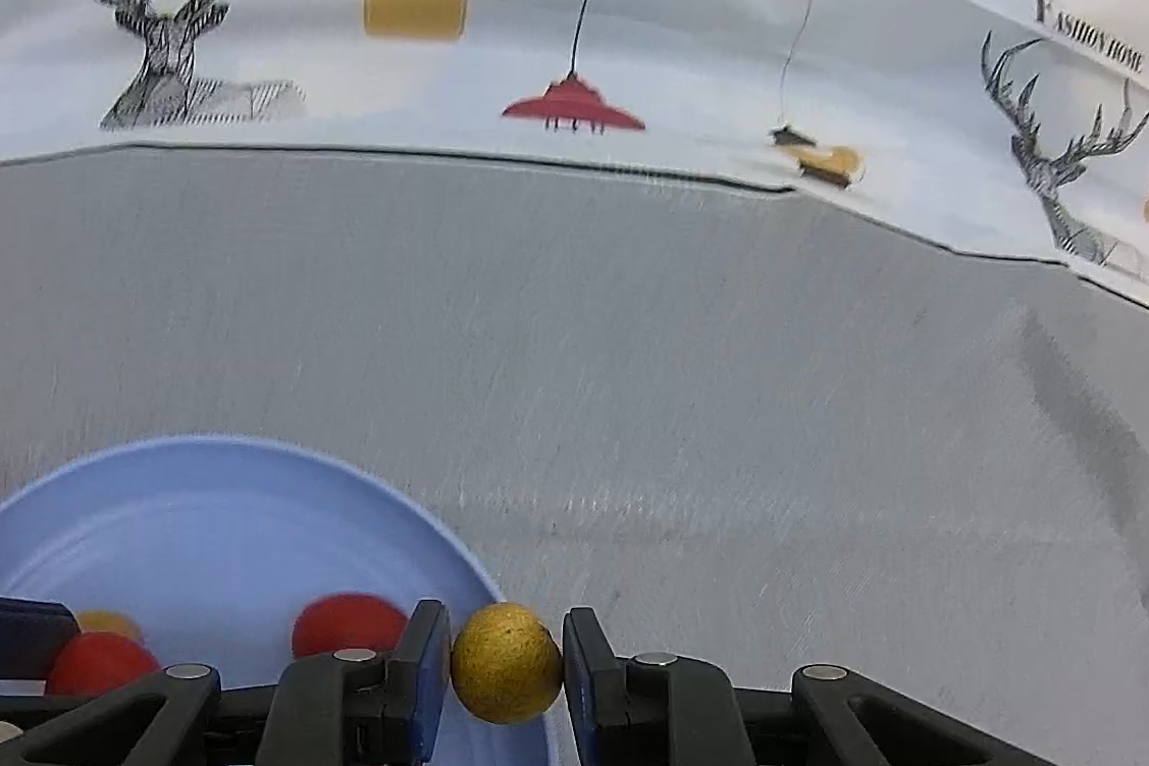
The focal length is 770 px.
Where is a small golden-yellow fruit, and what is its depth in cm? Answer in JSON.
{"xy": [504, 663], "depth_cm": 13.8}
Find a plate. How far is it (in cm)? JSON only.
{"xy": [188, 496], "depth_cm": 23.2}
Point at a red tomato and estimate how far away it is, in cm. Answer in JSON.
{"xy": [98, 666], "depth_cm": 14.3}
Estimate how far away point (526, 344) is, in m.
0.301
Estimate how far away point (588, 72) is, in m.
0.428
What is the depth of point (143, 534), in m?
0.228
